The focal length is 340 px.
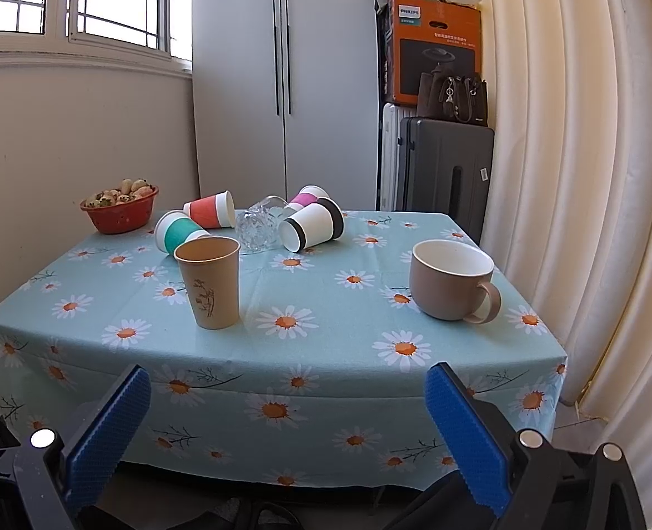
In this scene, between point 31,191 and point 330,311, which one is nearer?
point 330,311

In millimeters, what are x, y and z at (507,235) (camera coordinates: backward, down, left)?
(-1250, -121, -747)

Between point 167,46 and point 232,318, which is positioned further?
point 167,46

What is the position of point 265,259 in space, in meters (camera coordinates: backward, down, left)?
(-0.526, -0.008, 0.094)

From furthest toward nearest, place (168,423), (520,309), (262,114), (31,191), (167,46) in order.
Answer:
(262,114) → (167,46) → (31,191) → (520,309) → (168,423)

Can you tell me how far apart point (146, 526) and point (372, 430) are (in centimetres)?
49.1

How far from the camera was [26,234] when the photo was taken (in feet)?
2.106

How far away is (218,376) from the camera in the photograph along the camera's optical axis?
0.316 m

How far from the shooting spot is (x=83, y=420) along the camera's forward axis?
0.064 metres

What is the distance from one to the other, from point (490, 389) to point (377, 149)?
1649 millimetres

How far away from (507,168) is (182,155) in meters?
1.590

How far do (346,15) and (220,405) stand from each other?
1869 millimetres

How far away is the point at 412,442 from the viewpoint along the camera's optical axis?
354 millimetres

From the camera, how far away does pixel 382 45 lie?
152.4 centimetres

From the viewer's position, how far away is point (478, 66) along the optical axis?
1.299m

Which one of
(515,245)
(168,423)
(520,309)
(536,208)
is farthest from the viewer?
(515,245)

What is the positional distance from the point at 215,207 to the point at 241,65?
1.379 metres

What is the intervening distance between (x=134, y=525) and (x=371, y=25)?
2144mm

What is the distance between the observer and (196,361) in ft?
1.027

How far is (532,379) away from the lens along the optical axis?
0.323 meters

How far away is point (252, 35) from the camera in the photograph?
150.1 centimetres

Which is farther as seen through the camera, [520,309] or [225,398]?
[520,309]

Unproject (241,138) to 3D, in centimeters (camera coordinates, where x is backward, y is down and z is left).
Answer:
(-175.6, -70.7, 45.4)
